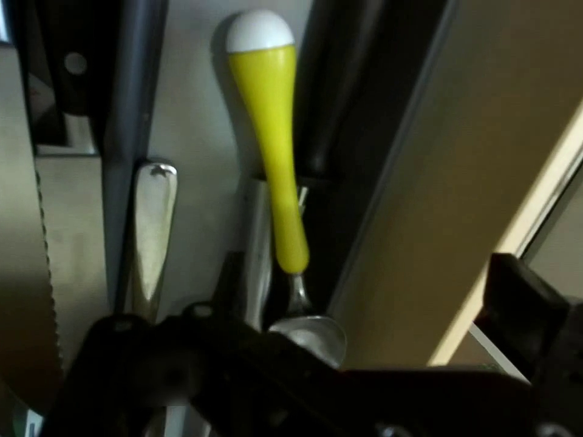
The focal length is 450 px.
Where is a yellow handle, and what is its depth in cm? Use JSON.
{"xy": [262, 67], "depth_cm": 17.3}
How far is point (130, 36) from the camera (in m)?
0.154
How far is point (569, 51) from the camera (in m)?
0.159
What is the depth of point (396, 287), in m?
0.220
